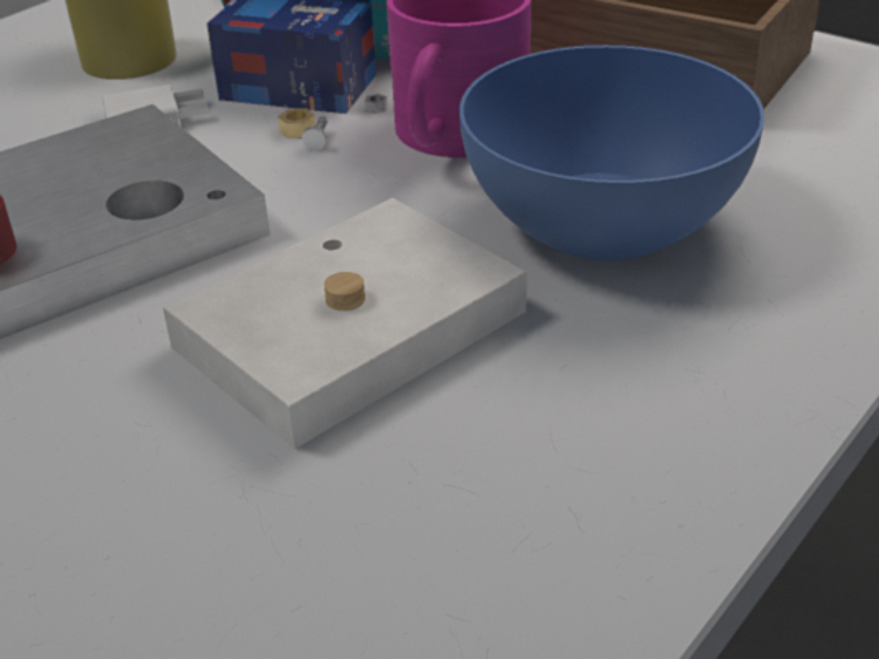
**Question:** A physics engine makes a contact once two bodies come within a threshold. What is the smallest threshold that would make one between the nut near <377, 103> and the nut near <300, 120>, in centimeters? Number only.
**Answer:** 4

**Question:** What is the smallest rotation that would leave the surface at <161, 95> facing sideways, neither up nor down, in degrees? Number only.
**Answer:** 90

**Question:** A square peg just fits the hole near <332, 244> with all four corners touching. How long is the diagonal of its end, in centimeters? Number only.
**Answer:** 1

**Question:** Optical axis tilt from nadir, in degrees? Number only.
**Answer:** 53

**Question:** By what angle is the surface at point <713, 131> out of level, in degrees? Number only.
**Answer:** 65

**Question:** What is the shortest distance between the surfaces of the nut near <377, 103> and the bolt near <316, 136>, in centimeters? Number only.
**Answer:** 3

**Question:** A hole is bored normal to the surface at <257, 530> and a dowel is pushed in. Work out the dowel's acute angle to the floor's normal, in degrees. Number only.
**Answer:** 0

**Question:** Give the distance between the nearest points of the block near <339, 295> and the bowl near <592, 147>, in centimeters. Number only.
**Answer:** 2

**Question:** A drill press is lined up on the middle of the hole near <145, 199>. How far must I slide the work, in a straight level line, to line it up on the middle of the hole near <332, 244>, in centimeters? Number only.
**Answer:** 11

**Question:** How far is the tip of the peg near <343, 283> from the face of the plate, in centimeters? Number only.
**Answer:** 1

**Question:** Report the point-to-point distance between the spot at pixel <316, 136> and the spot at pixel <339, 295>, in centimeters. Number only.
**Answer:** 19

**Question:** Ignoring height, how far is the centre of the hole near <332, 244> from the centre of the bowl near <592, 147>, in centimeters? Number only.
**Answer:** 15

